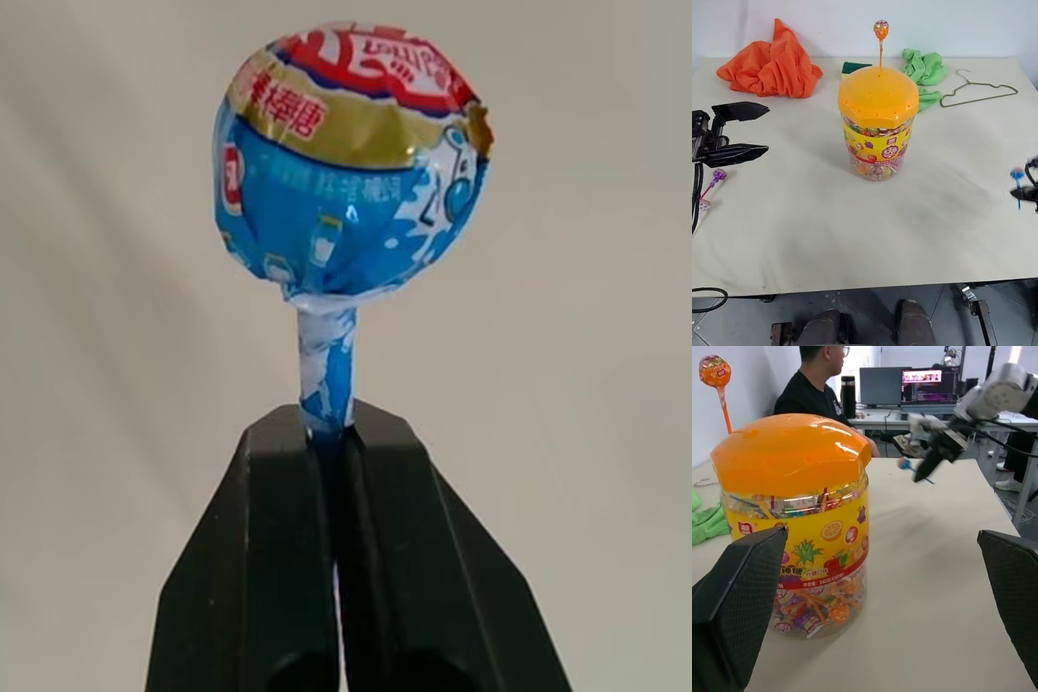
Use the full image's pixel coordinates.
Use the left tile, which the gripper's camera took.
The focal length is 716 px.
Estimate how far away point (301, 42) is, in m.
0.078
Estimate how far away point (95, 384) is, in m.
0.158
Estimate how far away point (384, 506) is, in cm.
7.2
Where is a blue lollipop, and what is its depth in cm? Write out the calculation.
Location: (346, 158)
Edge pixels: (214, 147), (421, 267)
Size in pixels = sqrt((421 - 214)**2 + (267 - 147)**2) = 239 px
True size ~ 2.7 cm
Depth = focal length * true size / size in pixels = 716 * 2.7 / 239 = 8.1 cm
